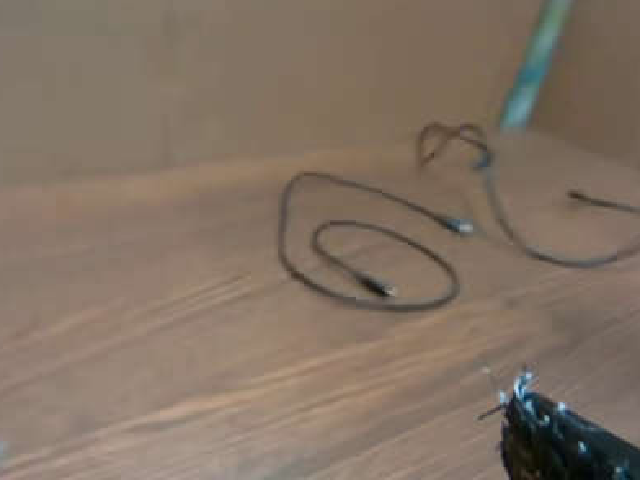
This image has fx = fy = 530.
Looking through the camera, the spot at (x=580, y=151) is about 100.6 centimeters away.
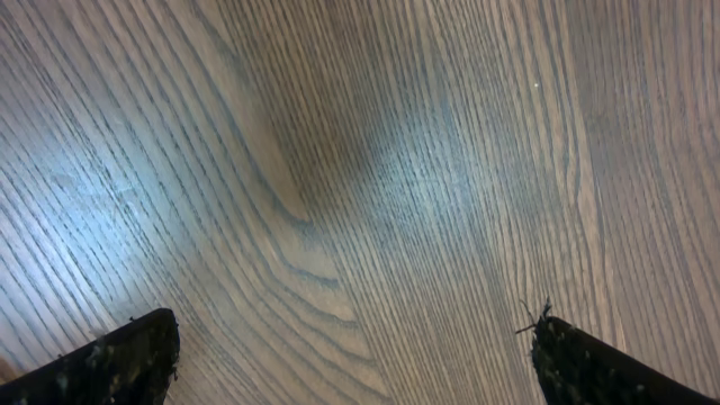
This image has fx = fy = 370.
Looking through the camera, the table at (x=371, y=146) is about 19.2 centimeters away.
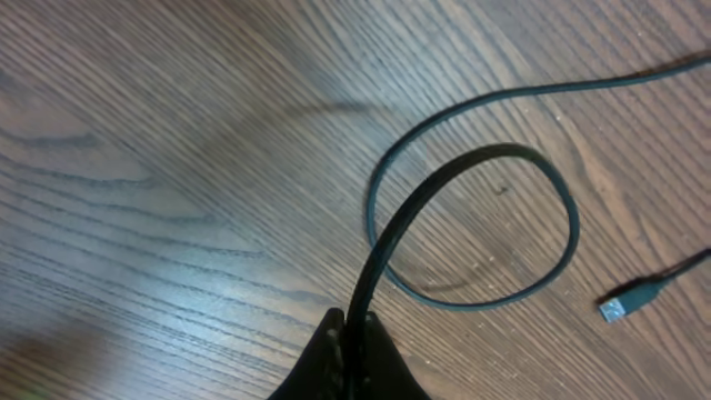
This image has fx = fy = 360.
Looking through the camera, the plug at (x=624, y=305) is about 23.6 centimeters away.
